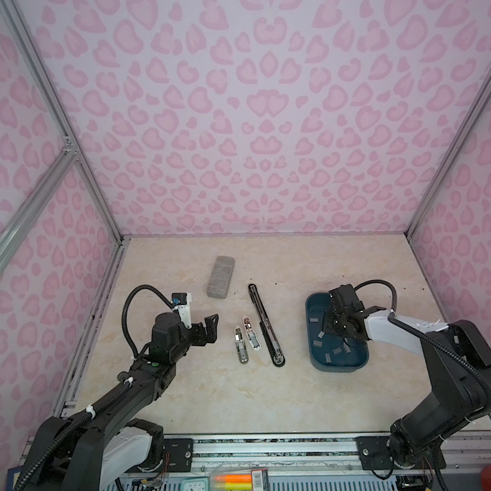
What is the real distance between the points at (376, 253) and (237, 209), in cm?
56.5
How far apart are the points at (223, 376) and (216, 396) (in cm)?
5.6
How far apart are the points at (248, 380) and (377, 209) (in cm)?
79.9
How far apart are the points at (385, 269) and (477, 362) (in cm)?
66.2
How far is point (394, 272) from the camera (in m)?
1.122
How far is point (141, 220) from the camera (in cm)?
121.9
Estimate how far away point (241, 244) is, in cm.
121.1
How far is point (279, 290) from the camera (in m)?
1.064
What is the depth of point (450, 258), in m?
1.051
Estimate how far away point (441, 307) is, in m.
1.067
